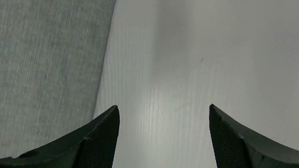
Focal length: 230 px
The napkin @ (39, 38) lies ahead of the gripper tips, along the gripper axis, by 7.0 cm.
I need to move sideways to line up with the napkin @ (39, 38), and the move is 10.7 cm to the left.
